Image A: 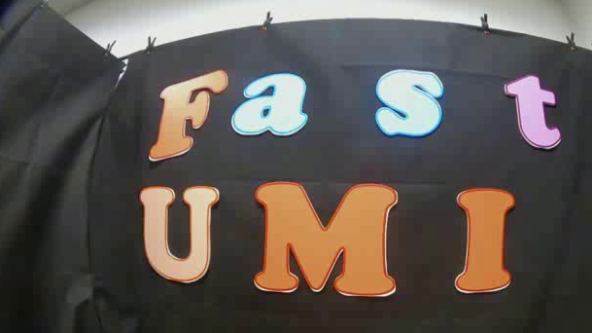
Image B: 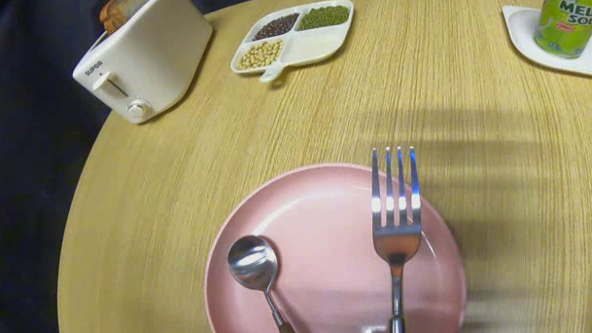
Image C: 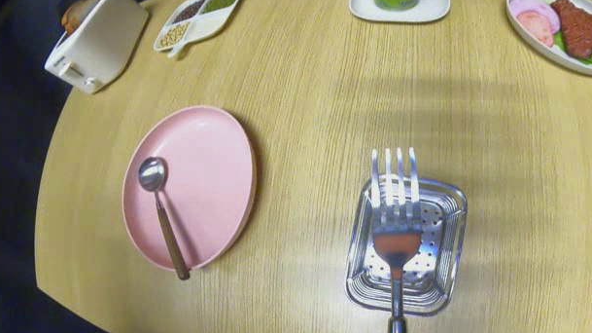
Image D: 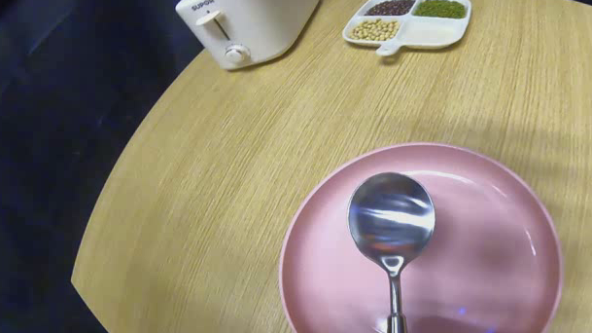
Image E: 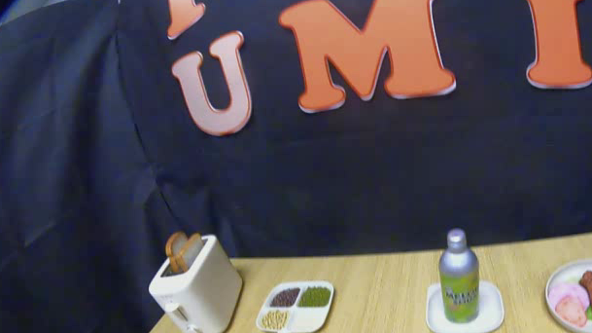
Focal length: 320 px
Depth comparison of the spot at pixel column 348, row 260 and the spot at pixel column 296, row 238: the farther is the spot at pixel column 296, row 238.
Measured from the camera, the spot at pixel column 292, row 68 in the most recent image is 74 cm away.
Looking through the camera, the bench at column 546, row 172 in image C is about 25 cm away.
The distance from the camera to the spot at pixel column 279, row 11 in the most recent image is 69 cm.
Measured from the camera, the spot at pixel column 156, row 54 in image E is 94 cm away.
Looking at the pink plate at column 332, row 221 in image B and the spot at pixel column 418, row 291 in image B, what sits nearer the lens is the spot at pixel column 418, row 291 in image B.
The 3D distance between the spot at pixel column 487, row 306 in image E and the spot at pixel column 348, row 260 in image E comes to 36 cm.
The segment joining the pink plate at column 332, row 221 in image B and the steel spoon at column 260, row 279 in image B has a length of 8 cm.
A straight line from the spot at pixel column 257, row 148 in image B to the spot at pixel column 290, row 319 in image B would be 19 cm long.
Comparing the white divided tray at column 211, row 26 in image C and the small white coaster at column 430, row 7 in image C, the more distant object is the white divided tray.
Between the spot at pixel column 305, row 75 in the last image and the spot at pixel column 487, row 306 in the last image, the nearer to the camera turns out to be the spot at pixel column 487, row 306 in the last image.
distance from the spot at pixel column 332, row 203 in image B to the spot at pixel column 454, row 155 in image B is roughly 11 cm
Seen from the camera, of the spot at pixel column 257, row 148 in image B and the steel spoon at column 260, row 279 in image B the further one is the spot at pixel column 257, row 148 in image B.
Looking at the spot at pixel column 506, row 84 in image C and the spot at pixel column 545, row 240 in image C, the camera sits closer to the spot at pixel column 545, row 240 in image C.
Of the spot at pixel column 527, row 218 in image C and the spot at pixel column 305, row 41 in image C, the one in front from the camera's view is the spot at pixel column 527, row 218 in image C.
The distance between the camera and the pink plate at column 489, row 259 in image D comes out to 18 cm.
